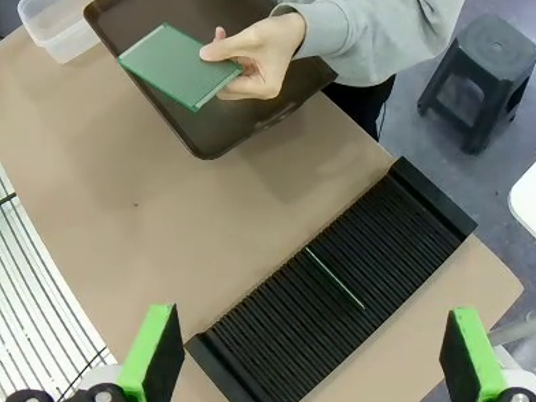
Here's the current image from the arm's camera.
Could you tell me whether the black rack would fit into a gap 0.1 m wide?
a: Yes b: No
b
